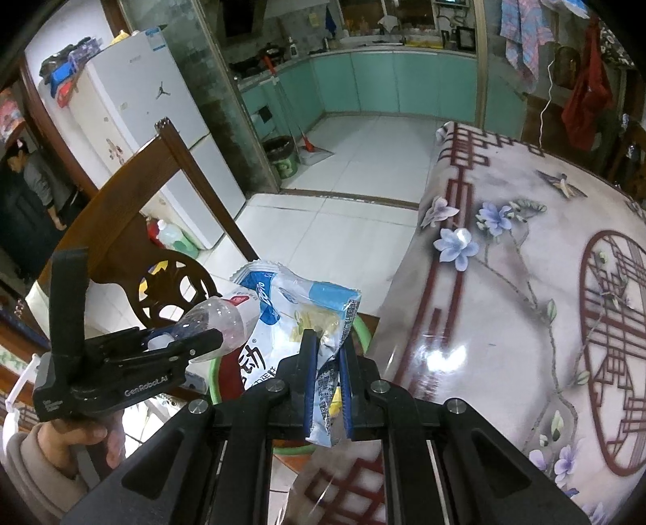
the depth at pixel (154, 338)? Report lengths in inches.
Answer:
7.4
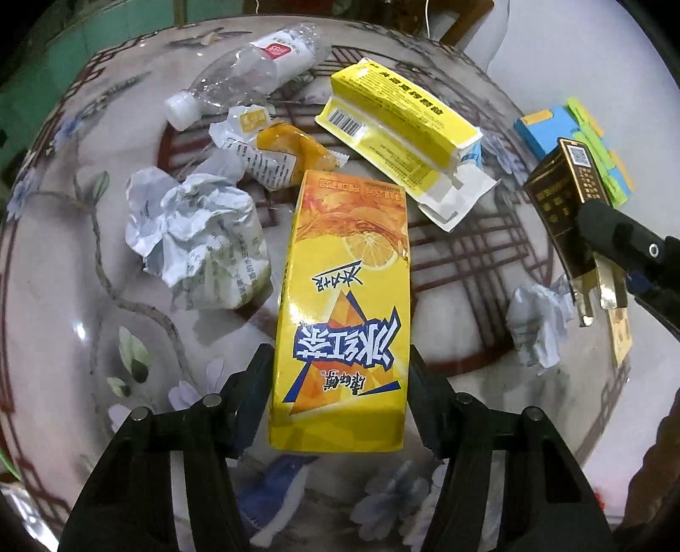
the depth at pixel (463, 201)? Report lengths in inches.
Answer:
6.4
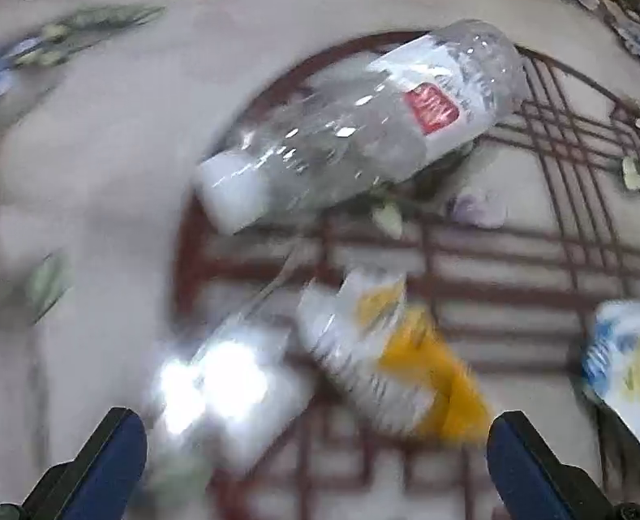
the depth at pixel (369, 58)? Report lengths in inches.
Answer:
11.6
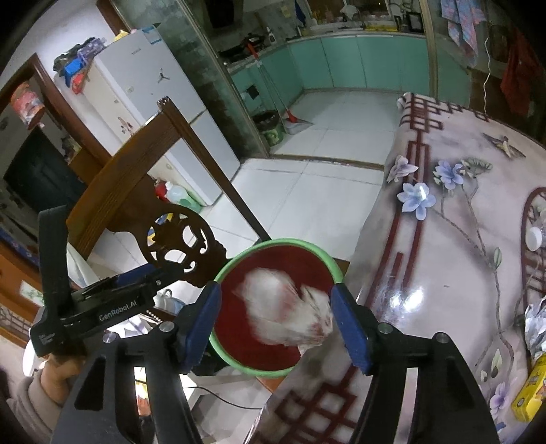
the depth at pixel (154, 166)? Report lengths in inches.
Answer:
53.9
